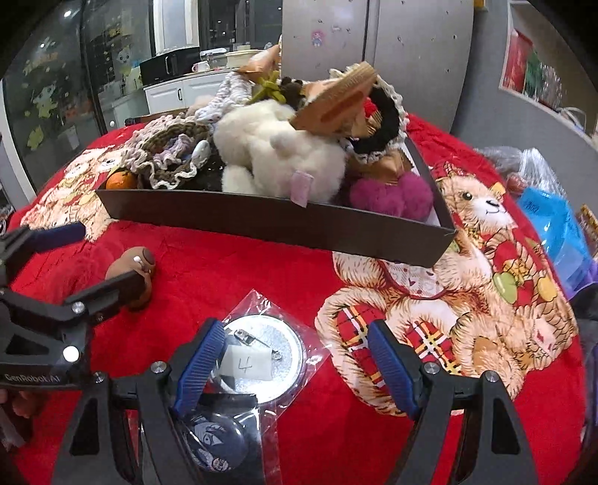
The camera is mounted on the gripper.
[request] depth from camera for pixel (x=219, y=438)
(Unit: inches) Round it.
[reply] Estimated at 3 in.
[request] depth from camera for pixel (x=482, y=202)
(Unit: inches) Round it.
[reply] Estimated at 7 in.
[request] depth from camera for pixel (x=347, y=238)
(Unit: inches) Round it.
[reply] Estimated at 6 in.
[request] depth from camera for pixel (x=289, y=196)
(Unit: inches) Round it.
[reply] Estimated at 5 in.
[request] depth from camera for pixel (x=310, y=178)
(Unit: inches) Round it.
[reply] Estimated at 5 in.
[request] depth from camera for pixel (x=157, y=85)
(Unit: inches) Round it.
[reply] Estimated at 49 in.
